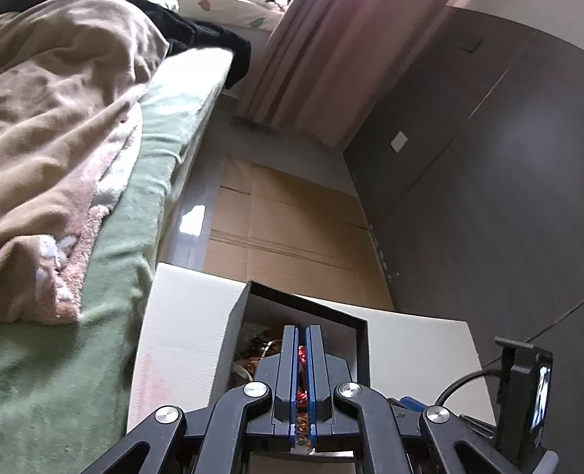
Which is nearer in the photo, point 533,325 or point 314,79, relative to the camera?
point 533,325

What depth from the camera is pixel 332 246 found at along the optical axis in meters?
1.086

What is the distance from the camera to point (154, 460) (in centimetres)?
4.5

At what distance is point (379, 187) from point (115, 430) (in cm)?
132.3

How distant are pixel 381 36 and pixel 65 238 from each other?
1.500m

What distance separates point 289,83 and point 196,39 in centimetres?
63.5

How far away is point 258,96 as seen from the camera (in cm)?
132.2

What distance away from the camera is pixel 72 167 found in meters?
0.232

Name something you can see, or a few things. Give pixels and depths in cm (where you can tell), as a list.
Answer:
- box (362, 345): 20.9 cm
- red string bracelet (301, 357)
- green sheet (43, 377)
- beige blanket (20, 147)
- mount (529, 396)
- dark wall (529, 170): 59.3 cm

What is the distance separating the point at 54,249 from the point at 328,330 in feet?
0.779

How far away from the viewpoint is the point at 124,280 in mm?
225

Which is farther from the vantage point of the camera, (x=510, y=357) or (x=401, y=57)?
(x=401, y=57)

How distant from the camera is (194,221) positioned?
2.893ft

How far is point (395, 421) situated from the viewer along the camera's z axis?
2.36 inches

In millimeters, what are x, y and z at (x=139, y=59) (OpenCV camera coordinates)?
(-262, -312, 368)

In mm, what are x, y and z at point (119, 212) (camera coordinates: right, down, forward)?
(-184, -29, 264)

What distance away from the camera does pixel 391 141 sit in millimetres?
1278

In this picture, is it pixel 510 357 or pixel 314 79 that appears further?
pixel 314 79
